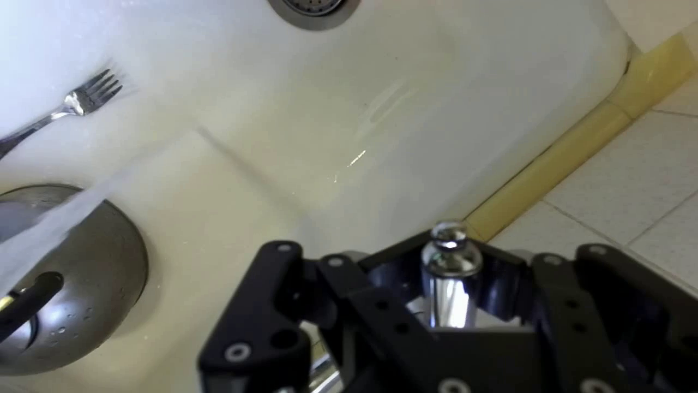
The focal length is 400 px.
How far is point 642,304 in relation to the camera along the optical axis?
0.102 m

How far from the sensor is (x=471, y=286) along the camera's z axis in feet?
0.370

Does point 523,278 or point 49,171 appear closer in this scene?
point 523,278

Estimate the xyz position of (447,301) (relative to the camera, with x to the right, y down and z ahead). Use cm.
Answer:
(2.3, 2.5, 9.7)

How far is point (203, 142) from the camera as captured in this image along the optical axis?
1.508 feet

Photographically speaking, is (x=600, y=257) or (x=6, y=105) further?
(x=6, y=105)

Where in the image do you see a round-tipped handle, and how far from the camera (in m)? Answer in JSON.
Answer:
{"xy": [451, 284], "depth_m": 0.104}

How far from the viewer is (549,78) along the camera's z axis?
0.360 metres

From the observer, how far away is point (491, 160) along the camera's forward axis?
36.5 cm

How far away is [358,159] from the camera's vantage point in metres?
0.484

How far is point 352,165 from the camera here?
0.486 metres

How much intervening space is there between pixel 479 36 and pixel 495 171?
178 mm

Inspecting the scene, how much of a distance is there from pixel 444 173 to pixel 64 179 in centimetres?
43.7

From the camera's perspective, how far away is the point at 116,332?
20.39 inches

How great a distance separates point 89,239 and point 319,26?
1.082 feet

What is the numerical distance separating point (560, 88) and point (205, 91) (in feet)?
1.173

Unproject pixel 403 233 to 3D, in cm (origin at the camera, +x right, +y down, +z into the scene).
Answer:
(6.5, 4.6, 50.8)

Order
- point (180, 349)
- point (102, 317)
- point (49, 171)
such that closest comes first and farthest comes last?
point (102, 317)
point (49, 171)
point (180, 349)
